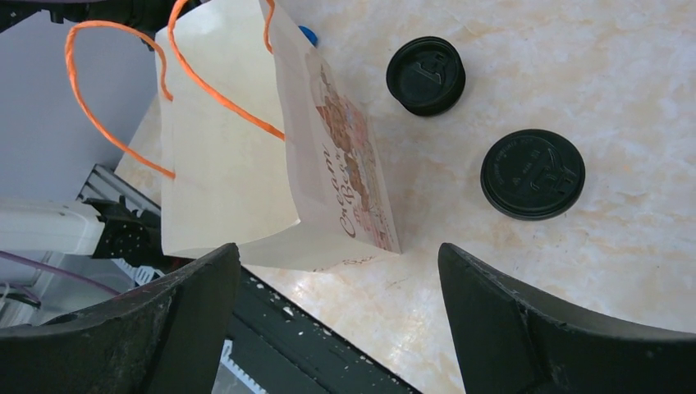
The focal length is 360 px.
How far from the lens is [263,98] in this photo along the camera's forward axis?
26.6 cm

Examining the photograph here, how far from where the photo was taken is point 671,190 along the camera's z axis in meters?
0.368

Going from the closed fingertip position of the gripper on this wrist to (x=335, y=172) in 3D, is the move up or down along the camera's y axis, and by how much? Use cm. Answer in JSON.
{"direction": "up", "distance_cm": 4.4}

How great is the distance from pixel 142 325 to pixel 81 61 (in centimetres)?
78.9

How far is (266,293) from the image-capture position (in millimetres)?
521

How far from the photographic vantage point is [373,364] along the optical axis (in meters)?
0.440

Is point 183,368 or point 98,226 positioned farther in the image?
point 98,226

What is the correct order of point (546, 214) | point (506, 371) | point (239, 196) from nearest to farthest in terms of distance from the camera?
point (506, 371) → point (239, 196) → point (546, 214)

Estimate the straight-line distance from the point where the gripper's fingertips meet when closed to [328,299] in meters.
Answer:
0.355

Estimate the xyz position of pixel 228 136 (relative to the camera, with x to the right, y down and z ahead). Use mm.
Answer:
(-93, -49, 275)

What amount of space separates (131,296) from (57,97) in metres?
0.769

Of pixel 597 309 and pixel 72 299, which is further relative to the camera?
pixel 72 299

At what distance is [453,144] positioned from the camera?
0.468 metres

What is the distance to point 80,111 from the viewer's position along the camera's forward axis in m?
0.686

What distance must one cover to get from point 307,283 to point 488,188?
28.1cm

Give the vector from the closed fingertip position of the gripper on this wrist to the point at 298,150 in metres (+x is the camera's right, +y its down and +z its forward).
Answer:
(-0.032, -0.055, 0.104)

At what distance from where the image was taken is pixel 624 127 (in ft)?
1.302

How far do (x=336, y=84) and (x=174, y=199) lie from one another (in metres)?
0.220

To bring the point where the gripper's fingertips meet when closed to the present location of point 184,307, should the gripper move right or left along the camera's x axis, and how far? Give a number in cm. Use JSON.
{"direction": "left", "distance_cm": 4.0}

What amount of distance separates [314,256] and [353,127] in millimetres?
162

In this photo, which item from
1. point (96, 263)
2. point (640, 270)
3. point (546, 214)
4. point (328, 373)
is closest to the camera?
point (546, 214)

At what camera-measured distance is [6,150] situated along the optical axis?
61.9 centimetres

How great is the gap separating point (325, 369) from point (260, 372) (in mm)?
99

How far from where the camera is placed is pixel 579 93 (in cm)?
42.3

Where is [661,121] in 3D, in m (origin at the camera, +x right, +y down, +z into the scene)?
(0.344, -0.086, 0.385)

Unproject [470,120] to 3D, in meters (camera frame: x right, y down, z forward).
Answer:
(0.161, -0.104, 0.467)
